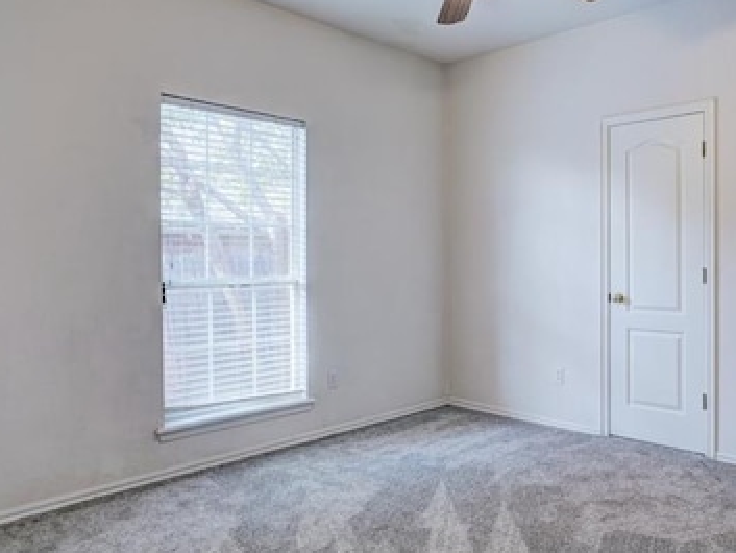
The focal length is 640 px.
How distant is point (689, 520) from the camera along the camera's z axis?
111 inches

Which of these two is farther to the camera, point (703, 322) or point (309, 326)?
point (309, 326)

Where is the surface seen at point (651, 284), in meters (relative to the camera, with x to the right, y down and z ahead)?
(1.82, 0.05, 3.90)

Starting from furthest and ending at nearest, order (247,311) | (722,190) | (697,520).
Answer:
(247,311)
(722,190)
(697,520)

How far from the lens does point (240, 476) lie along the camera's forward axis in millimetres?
3790

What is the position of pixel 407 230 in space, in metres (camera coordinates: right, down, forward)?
(0.33, -0.36, 4.98)

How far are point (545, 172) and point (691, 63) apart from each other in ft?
4.07

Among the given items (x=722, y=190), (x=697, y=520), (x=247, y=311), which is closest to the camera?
(x=697, y=520)

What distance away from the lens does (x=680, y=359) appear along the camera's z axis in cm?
376

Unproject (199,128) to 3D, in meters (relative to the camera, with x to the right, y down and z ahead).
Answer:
(-0.95, -0.87, 3.93)

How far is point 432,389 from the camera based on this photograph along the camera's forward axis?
5.19m

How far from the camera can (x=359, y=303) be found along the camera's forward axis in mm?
4701

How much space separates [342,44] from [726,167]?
2.69 metres

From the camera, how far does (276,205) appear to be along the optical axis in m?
4.28

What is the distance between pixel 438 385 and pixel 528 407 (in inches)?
32.5

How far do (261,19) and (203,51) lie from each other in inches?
18.8

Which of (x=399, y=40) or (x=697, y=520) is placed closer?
(x=697, y=520)

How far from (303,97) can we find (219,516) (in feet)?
8.45

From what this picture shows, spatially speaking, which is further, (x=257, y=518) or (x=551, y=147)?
(x=551, y=147)

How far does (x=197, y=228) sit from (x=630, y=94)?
283cm

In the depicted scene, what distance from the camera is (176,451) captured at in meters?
3.87

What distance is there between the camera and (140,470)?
3.74 m

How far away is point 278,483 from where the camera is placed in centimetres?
366
